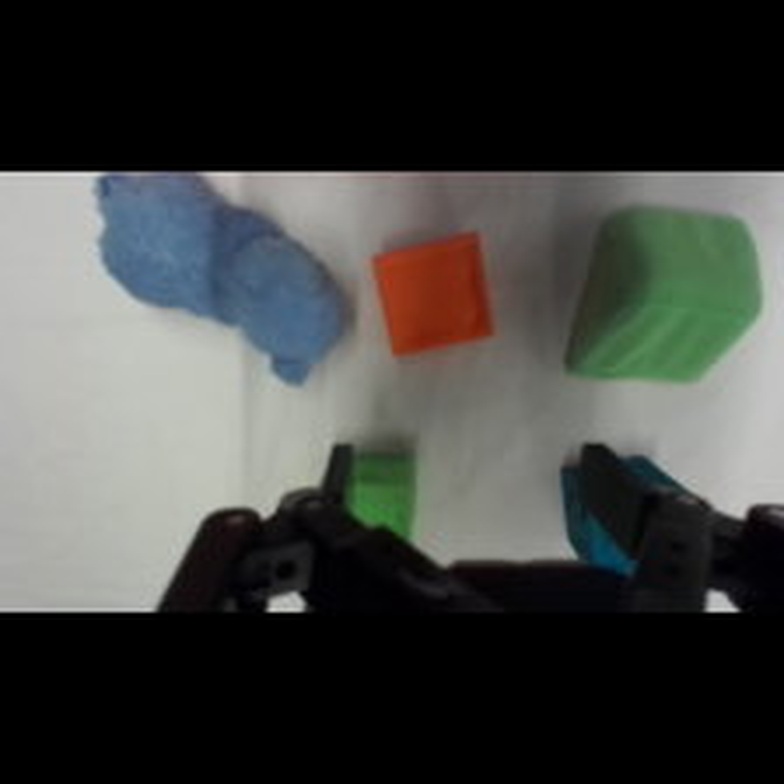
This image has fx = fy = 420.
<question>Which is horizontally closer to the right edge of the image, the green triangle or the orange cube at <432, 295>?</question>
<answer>the green triangle</answer>
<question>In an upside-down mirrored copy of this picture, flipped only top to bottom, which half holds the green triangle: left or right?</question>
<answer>right</answer>
